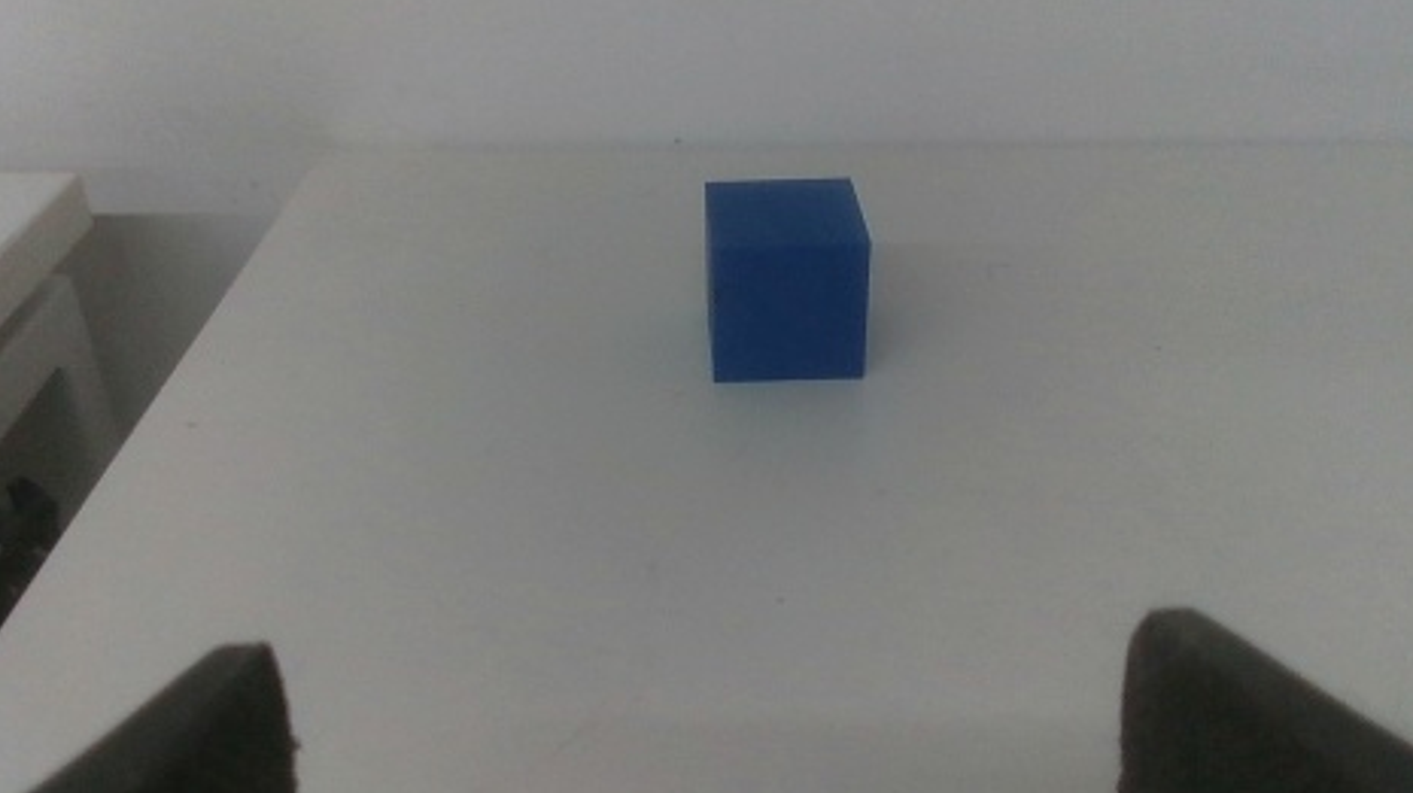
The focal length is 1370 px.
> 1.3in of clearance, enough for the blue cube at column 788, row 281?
no
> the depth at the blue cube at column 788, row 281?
43.2cm
